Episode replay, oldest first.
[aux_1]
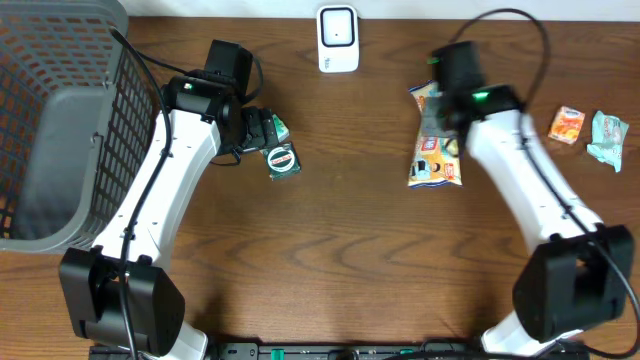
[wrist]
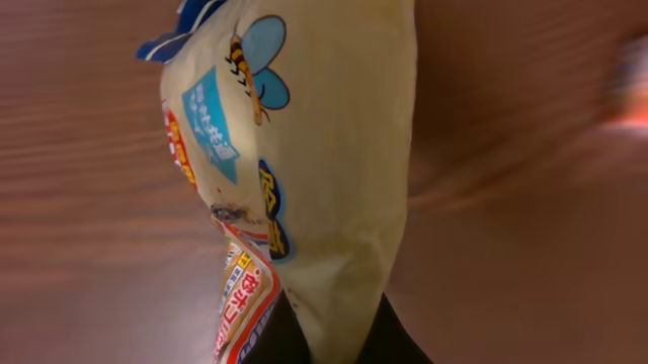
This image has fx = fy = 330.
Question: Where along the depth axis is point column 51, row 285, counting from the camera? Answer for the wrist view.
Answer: About 0.214 metres

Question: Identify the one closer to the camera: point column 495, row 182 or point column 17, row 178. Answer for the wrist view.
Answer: Point column 17, row 178

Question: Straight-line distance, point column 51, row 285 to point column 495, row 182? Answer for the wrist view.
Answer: About 0.324 metres

